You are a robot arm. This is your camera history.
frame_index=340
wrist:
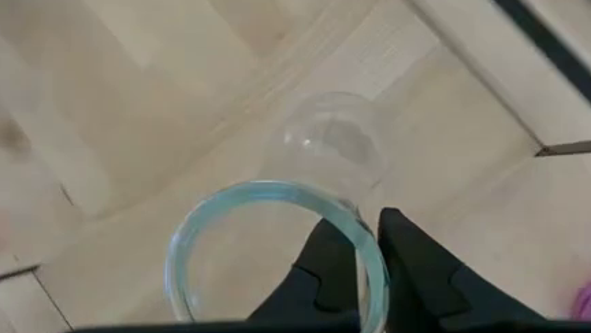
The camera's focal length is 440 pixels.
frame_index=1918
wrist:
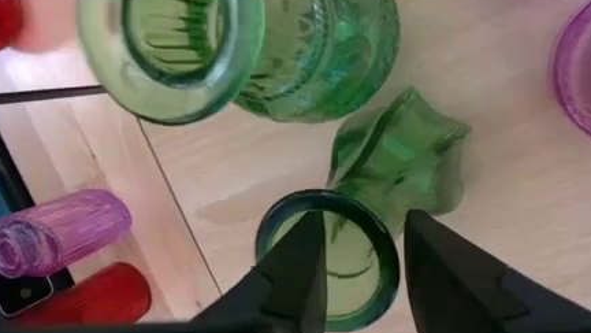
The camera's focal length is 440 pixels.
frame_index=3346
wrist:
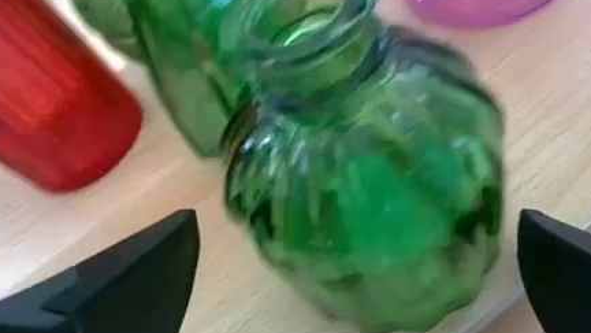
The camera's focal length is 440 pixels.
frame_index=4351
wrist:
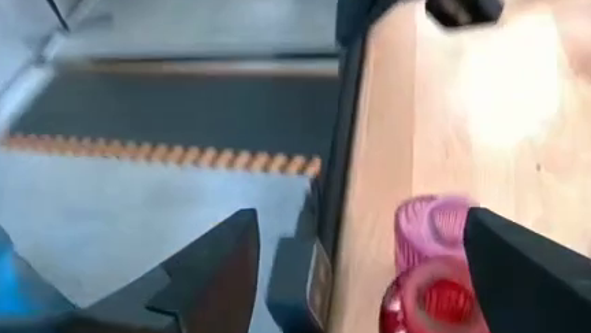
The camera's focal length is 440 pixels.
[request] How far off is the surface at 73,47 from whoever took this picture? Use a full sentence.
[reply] The surface at 73,47 appears at a camera distance of 212.6cm.
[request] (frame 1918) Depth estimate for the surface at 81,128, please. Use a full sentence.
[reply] The distance from the camera to the surface at 81,128 is 36.1cm.
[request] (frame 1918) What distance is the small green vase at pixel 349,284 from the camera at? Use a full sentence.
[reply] The small green vase at pixel 349,284 sits 11.1cm from the camera.
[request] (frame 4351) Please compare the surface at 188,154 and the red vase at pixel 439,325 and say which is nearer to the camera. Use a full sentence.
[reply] Looking at the surface at 188,154 and the red vase at pixel 439,325, what sits nearer the lens is the red vase at pixel 439,325.
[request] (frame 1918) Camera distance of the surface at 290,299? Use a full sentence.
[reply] The surface at 290,299 lies at roughly 6.6cm from the camera.
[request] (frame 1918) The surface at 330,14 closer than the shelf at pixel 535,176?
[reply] yes
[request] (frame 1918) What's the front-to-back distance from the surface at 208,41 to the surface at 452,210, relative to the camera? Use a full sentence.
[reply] The distance from the camera to the surface at 452,210 minus the distance to the surface at 208,41 comes out to 9.7cm.
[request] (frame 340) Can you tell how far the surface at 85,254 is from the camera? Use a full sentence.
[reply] Measured from the camera, the surface at 85,254 is 40.3cm away.
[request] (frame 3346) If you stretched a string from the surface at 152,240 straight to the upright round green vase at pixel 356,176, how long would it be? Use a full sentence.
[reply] A straight line from the surface at 152,240 to the upright round green vase at pixel 356,176 would be 4.2cm long.
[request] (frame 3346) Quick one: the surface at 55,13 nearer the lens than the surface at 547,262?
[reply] no
